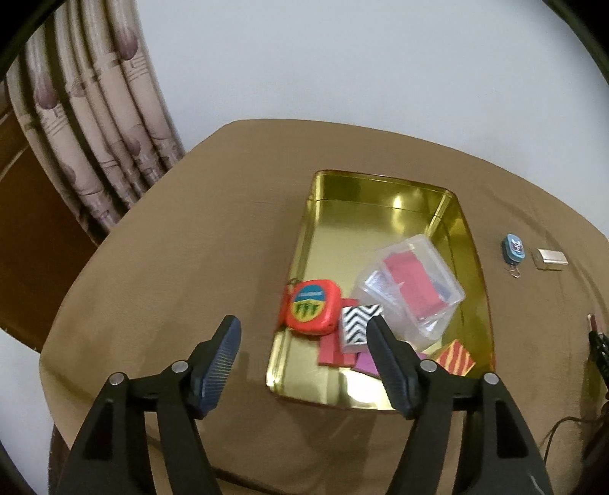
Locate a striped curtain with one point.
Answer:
[95, 126]

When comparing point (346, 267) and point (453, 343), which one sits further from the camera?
point (346, 267)

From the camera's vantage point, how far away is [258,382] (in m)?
0.166

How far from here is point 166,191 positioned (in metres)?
0.335

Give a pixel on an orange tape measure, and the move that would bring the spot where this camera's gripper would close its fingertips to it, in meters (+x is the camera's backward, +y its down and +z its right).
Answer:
(312, 307), offset (-0.038, -0.001, 0.006)

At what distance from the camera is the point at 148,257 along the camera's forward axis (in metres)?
0.250

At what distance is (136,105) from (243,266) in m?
0.670

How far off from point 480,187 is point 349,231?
26.2 centimetres

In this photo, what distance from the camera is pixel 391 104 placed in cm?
36.8

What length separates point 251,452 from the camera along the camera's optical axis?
131mm

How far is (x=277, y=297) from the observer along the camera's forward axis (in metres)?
0.210

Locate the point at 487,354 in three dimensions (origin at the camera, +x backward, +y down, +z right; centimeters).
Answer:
(-12.7, 7.1, 13.7)

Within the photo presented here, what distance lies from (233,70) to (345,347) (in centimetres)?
58.4

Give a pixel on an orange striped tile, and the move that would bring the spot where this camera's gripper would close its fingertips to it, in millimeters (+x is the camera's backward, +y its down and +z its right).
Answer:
(457,356), offset (-8, 37, 114)

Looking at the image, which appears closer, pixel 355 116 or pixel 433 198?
pixel 433 198

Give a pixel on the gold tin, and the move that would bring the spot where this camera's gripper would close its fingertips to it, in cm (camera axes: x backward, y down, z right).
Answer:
(385,213), offset (-12.7, -8.8, 9.2)

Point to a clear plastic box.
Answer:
(411, 288)

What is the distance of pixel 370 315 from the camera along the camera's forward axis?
0.493 feet

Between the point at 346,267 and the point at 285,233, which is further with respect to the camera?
the point at 285,233

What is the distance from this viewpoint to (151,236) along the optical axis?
0.273 meters

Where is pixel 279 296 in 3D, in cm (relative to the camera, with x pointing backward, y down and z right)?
(-21.0, 3.3, -2.3)

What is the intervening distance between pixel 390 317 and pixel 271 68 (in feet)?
1.683
